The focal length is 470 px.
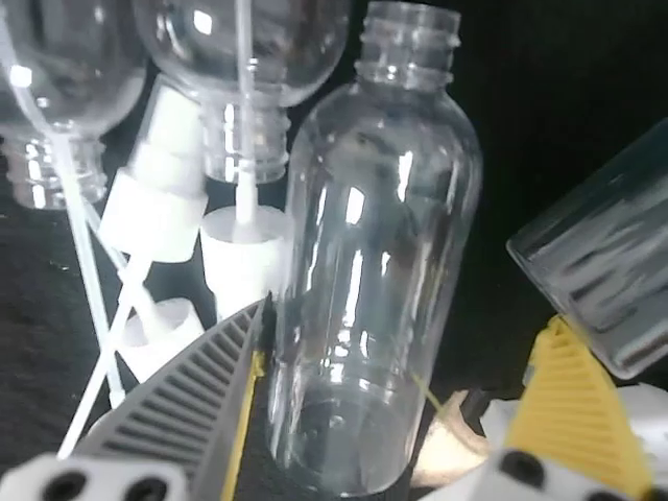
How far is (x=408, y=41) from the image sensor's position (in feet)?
0.31

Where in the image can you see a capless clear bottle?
[365, 283]

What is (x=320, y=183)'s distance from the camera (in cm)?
10.2

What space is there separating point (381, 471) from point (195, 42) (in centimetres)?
11.1

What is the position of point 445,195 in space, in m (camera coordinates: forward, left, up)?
(0.100, -0.026, 0.010)

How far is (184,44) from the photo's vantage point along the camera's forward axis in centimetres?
9.7

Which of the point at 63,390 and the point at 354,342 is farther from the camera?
the point at 63,390

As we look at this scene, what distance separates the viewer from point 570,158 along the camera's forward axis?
12.8 centimetres

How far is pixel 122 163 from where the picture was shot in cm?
13.5

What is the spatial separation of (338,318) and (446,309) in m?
0.03

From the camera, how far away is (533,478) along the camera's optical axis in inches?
2.93

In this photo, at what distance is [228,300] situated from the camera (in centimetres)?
12.7

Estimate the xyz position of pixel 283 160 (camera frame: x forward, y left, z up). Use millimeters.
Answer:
(113, 9, 20)

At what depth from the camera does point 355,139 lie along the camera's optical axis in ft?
0.32

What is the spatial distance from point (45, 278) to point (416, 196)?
125 mm

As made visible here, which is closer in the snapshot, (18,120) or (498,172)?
(18,120)

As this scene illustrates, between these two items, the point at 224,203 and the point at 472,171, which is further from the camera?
the point at 224,203

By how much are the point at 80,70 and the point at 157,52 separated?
0.02m
